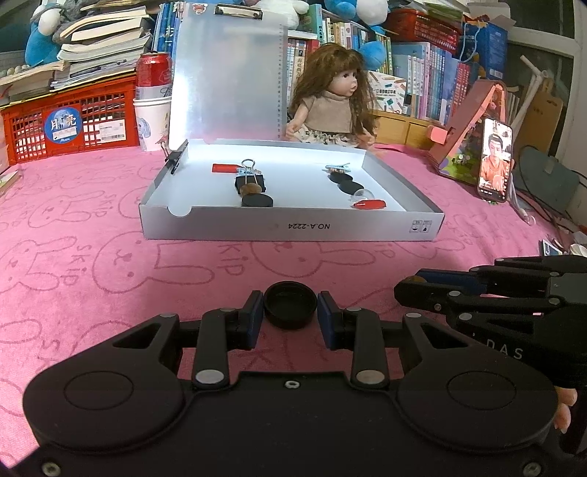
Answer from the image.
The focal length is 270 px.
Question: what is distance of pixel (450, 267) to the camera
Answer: Estimated at 0.245m.

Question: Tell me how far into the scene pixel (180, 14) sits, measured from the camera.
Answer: 0.375m from the camera.

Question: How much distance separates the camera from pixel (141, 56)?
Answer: About 0.343m.

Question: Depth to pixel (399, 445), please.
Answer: Roughly 0.037m from the viewpoint.

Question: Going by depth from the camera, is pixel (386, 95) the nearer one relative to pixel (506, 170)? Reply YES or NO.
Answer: NO

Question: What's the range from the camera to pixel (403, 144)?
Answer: That's 0.655m.

